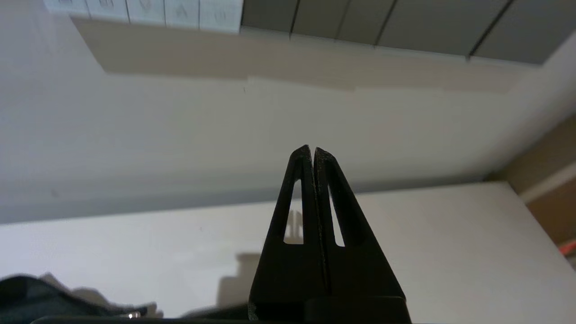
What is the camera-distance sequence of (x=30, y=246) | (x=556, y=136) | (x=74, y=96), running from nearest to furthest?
1. (x=74, y=96)
2. (x=30, y=246)
3. (x=556, y=136)

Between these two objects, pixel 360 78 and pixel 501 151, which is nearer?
pixel 360 78

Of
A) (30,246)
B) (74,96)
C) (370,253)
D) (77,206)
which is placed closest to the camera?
(370,253)

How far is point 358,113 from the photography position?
269 millimetres

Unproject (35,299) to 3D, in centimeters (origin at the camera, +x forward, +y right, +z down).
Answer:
(17.9, -15.7, 8.3)

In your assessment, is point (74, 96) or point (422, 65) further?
point (422, 65)

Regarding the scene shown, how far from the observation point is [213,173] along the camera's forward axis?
0.29m

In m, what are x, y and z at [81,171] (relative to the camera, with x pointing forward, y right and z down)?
(0.243, -0.174, 0.004)

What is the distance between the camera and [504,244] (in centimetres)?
36.0

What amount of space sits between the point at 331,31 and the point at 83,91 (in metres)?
0.16

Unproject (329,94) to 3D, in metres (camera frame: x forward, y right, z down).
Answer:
(0.240, 0.033, -0.059)

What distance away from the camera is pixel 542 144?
377 mm

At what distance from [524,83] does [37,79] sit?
406 mm

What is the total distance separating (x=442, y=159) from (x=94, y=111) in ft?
1.27

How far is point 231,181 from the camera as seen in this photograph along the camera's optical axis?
30.8 centimetres

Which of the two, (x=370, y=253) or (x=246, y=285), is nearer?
(x=370, y=253)

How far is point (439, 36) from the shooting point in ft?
0.65

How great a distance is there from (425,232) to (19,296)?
361mm

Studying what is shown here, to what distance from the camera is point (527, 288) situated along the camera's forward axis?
0.33 m

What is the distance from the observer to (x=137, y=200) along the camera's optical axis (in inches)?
11.58

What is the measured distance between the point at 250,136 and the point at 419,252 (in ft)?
0.73

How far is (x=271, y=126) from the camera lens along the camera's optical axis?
25.5cm

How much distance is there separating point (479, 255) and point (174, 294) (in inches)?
13.06
